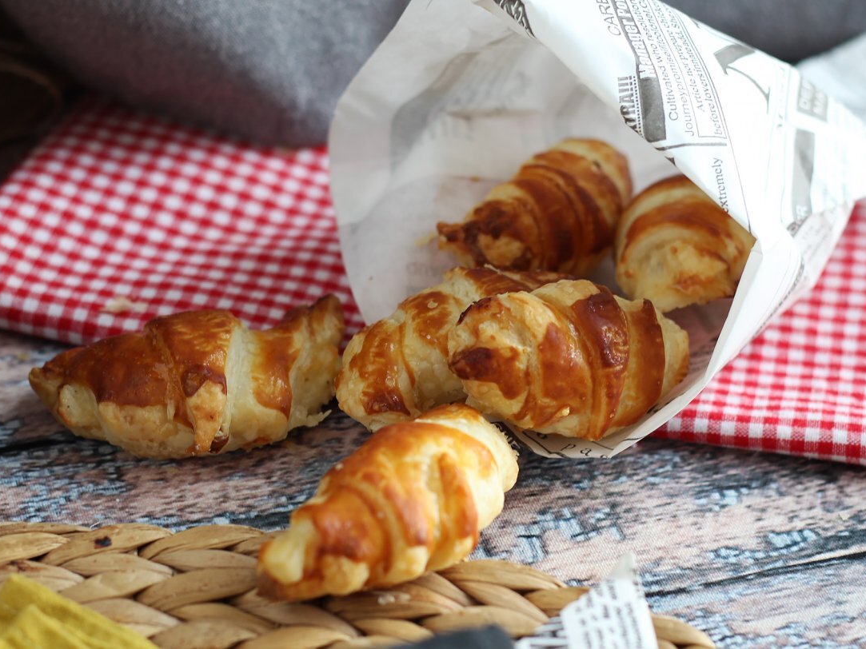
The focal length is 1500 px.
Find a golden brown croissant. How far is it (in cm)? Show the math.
Location: (197, 381)
Opposite edges: (44, 401), (337, 361)
Apparent size = √((337 - 44)² + (401 - 361)²) = 296 px
Actual size ≈ 8.8 cm
Depth = focal length × actual size / apparent size = 1500 × 8.8 / 296 = 44.6 cm
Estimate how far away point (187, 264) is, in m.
0.547
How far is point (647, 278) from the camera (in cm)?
47.1
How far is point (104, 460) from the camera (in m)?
0.463
